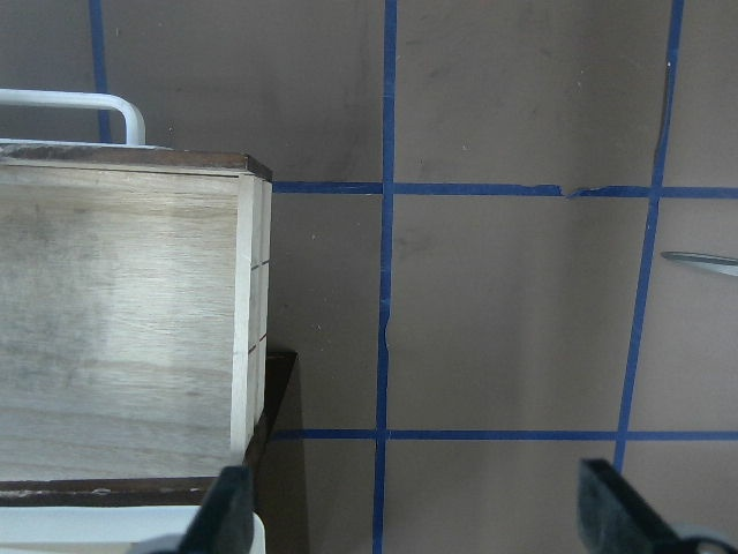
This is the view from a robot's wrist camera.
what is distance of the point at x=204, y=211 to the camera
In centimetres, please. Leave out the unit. 36.5
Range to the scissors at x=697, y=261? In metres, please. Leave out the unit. 0.489
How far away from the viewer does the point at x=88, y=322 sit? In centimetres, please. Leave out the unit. 37.1
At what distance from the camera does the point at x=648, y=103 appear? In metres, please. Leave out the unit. 0.457
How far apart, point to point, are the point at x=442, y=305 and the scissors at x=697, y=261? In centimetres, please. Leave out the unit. 23.6
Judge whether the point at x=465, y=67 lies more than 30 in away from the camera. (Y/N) N
